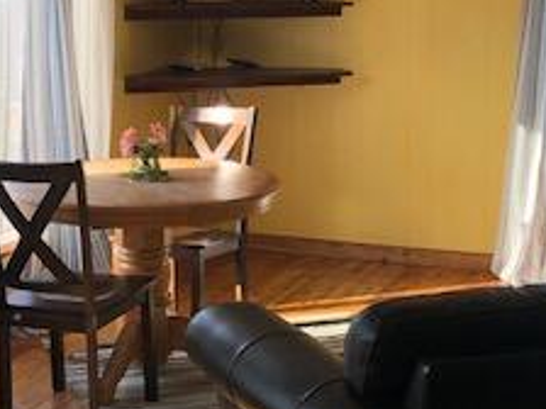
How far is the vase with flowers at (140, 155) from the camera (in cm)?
502.3
